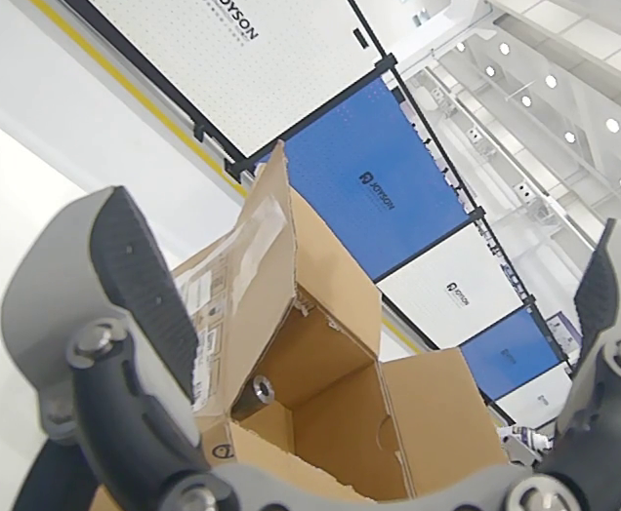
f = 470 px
If you stretched a string from the surface at (489, 336) straight to the surface at (335, 108), how long would it be? Report lengths in m. Digits only. -> 2.92
What's the spatial distance between the surface at (313, 55) and the box near (323, 367)? Report lengths in m. Digits only. -> 2.20
I'm trying to tell which is farther from the camera, the box near (323, 367) or the surface at (592, 37). -> surface at (592, 37)
What distance separates the surface at (335, 108) from the camera? Report lengths in m. Digits only. -> 2.71
